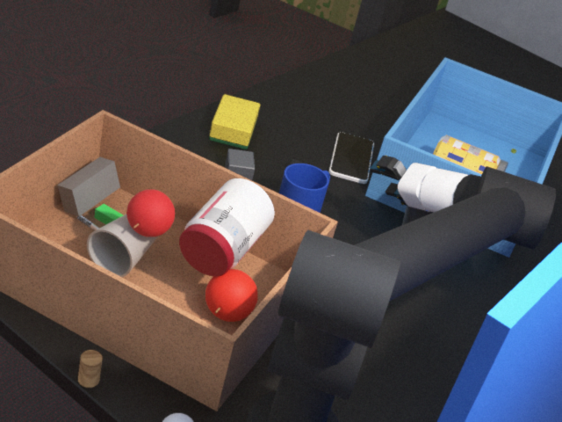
1. What's the difference between how far the spot at pixel x=476, y=98 is and how far the cup seen at x=112, y=248 is from the camera?
A. 0.81 m
B. 0.51 m
B
2. What's the distance from my viewpoint to the sponge seen at x=234, y=121?
A. 1.61 m
B. 1.07 m
A
3. Is the camera more than 0.8 m away from the spot at pixel x=517, y=158?
A. No
B. Yes
B
4. Does the jar seen at x=226, y=227 fall at a range of less than 0.85 m from the camera?
A. No
B. Yes
A
5. Tell me the distance from the camera to the block seen at x=241, y=163.
A. 1.52 m
B. 2.82 m
A
6. The spot at pixel x=97, y=244 is how far from the camera?
A. 1.29 m
B. 0.79 m
C. 0.30 m
D. 0.48 m
A
7. Is the distance from the camera to the spot at pixel x=209, y=327 smaller than the distance from the camera to the spot at pixel x=248, y=164?
A. Yes
B. No
A
